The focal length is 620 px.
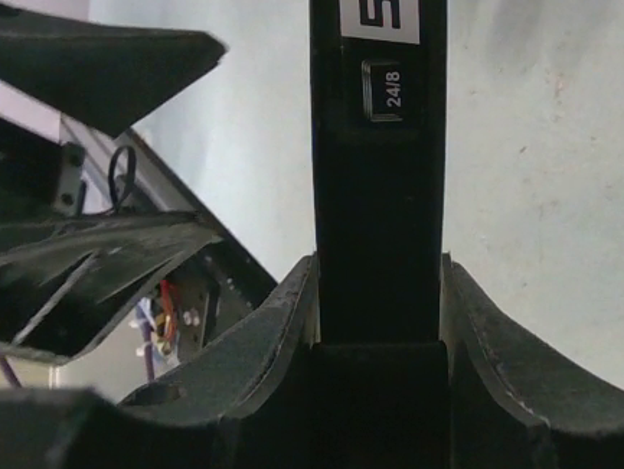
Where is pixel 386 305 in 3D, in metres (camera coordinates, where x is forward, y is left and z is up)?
(0.113, -0.014, -0.013)

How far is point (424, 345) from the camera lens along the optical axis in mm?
112

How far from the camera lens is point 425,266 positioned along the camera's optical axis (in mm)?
111

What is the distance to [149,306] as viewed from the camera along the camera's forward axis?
2.016ft

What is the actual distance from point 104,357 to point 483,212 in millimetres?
583

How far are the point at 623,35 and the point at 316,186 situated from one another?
0.505 ft

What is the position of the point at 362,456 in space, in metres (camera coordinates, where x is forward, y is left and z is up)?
(0.113, -0.009, -0.040)

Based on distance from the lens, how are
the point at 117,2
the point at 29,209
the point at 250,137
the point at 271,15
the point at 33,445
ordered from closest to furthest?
the point at 33,445
the point at 29,209
the point at 271,15
the point at 250,137
the point at 117,2

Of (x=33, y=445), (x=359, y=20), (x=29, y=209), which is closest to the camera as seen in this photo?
(x=33, y=445)

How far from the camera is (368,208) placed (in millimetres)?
109

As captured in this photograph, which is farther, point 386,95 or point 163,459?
point 386,95

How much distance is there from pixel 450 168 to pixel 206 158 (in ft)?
0.79

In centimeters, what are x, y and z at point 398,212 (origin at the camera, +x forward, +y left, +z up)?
(10.9, -1.5, 0.4)

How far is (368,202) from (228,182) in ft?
1.16

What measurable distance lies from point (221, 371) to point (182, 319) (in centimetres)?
45.5

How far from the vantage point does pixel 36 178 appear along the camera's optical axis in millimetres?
271

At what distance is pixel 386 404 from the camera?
0.11 m

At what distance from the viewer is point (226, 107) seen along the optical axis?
442mm

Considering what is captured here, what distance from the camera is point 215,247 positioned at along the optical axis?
0.49 metres

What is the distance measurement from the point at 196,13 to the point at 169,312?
9.56 inches

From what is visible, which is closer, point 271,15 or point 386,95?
point 386,95

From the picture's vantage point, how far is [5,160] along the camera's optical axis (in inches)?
10.35

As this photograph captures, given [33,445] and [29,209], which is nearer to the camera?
[33,445]
